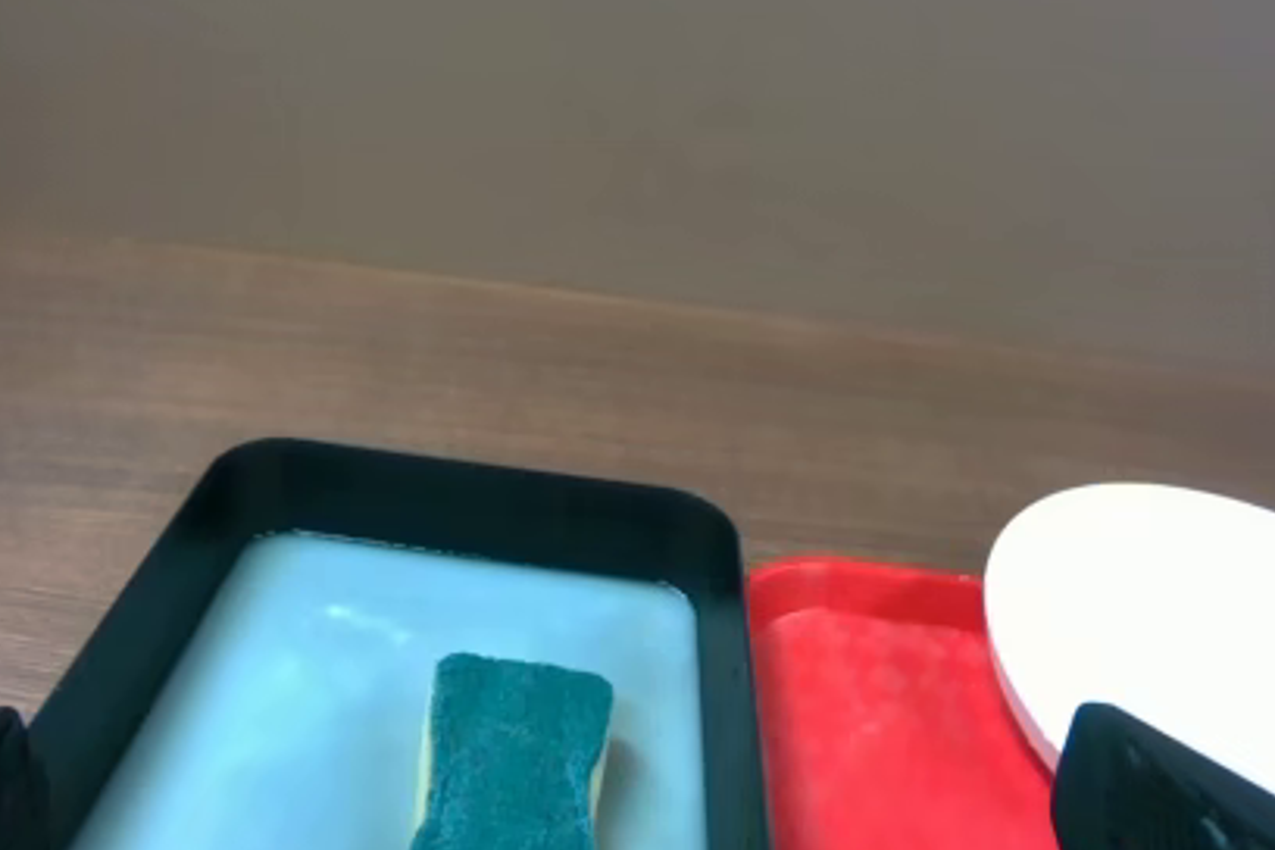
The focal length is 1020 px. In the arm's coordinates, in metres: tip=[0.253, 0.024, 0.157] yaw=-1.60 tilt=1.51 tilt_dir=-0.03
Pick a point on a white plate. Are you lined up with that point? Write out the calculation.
White plate: at (1185, 607)
Spot straight below the gripper: below the image
Error right in the image ≈ 0.253 m
Error up in the image ≈ 0.224 m
Image right, in the arm's axes = (cos(yaw), sin(yaw)) = (cos(-1.60), sin(-1.60)) = (-0.029, -1.000)
Image up, in the arm's axes = (-sin(yaw), cos(yaw)) = (1.000, -0.029)
Move = error right · image right + error up · image up = 0.253 · (-0.029, -1.000) + 0.224 · (1.000, -0.029) = (0.217, -0.259) m
Target = tip + move = (0.253, 0.024) + (0.217, -0.259) = (0.470, -0.235) m
Distance to move = √(0.217² + (-0.259)²) = 0.338 m
Lined up (within 0.02 m)? 0.338 ≥ 0.02, so no
